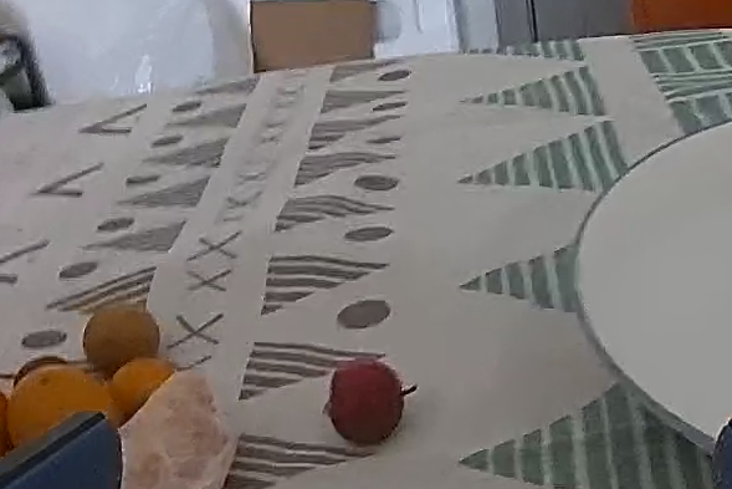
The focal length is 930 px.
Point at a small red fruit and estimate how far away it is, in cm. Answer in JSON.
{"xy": [368, 396], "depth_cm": 26.5}
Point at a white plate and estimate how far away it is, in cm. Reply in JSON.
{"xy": [720, 266], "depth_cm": 29.4}
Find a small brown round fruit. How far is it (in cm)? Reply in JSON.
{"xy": [119, 334], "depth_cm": 31.1}
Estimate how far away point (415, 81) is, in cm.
52.2
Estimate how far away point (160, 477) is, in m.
0.24
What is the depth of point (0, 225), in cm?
44.6
